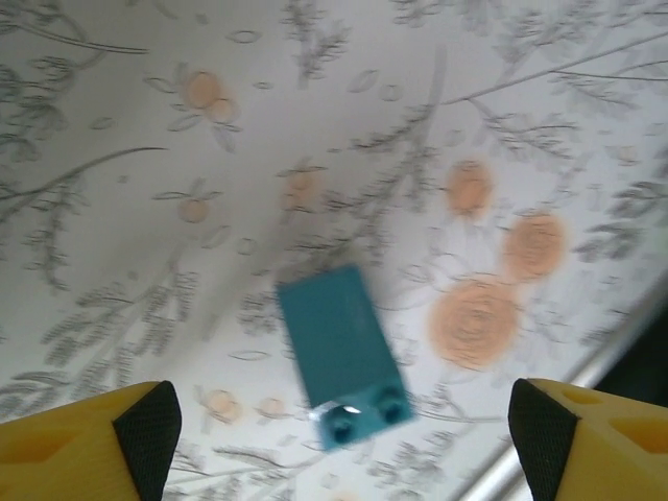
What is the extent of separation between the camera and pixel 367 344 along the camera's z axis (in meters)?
0.133

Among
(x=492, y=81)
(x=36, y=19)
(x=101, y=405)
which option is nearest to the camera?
(x=101, y=405)

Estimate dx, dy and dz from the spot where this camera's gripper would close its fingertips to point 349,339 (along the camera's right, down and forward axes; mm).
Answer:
(2, -5, 41)

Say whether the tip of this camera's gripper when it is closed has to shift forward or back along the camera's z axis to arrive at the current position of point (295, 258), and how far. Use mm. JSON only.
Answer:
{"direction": "forward", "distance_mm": 61}

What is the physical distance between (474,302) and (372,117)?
0.085m

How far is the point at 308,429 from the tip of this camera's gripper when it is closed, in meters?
0.080

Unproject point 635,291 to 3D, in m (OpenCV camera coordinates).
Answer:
(0.134, 0.018, 0.181)

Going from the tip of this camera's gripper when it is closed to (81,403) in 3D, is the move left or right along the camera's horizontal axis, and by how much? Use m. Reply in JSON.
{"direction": "left", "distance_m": 0.052}

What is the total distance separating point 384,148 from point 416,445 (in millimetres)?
124

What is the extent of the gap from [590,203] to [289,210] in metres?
0.128

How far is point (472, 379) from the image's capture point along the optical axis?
0.173 metres

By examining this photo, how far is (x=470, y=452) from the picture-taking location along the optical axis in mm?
177

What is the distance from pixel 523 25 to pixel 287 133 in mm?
103

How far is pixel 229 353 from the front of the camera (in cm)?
15.5

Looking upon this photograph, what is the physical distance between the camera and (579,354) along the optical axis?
18.0 centimetres

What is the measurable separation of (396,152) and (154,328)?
112mm

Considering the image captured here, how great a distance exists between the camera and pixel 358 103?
0.152 meters

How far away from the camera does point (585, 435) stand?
0.067 m

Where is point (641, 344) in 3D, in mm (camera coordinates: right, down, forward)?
(139, 43, 184)

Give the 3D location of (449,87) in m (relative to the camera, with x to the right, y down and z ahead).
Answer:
(0.043, -0.064, 0.157)

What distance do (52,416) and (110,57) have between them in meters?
0.118

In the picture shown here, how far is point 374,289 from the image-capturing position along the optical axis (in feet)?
0.529

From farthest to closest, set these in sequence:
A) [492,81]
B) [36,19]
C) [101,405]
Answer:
1. [492,81]
2. [36,19]
3. [101,405]

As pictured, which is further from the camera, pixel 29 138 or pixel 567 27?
pixel 567 27

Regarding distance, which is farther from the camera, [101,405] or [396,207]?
[396,207]

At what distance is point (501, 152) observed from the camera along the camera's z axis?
16.3 centimetres
